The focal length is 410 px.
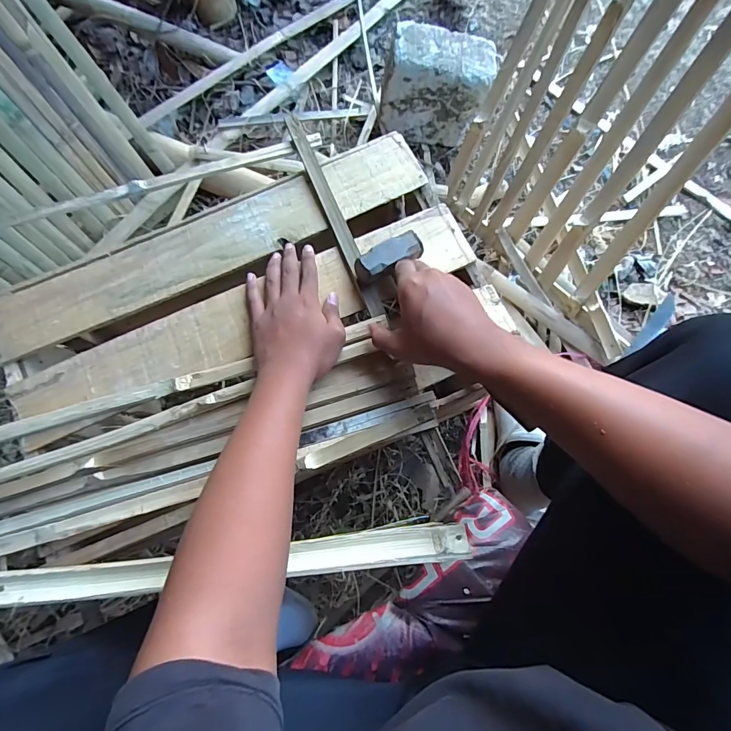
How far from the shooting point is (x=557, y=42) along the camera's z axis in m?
0.632

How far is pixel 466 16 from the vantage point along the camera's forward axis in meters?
0.994

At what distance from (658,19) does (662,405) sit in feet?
1.802

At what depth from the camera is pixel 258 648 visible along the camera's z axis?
26.0 centimetres

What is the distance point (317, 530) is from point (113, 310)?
0.482 metres

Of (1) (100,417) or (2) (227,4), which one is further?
(2) (227,4)

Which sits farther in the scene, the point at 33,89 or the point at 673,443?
the point at 33,89

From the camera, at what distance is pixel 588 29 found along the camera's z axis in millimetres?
591

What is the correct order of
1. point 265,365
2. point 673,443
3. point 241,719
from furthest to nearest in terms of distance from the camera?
point 265,365 > point 673,443 > point 241,719

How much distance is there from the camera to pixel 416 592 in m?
0.526

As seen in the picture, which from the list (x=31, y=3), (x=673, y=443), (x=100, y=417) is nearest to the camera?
(x=673, y=443)

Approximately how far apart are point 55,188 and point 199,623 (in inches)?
33.71

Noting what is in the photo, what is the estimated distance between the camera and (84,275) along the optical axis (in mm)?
537

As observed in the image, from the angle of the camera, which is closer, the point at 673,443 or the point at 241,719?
the point at 241,719

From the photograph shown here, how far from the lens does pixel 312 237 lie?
1.728ft

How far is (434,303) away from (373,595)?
542mm

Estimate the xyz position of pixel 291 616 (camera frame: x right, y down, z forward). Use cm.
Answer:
(-12.0, 40.8, 66.6)

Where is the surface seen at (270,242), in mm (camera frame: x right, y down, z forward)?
(-124, -160, 536)

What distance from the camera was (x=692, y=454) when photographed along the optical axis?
26.9 centimetres

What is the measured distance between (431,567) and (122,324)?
616 millimetres

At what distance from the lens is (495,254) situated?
2.827ft

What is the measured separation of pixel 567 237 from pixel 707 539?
591 millimetres

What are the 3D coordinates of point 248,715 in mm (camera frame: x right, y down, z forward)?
(-62, 186, 218)
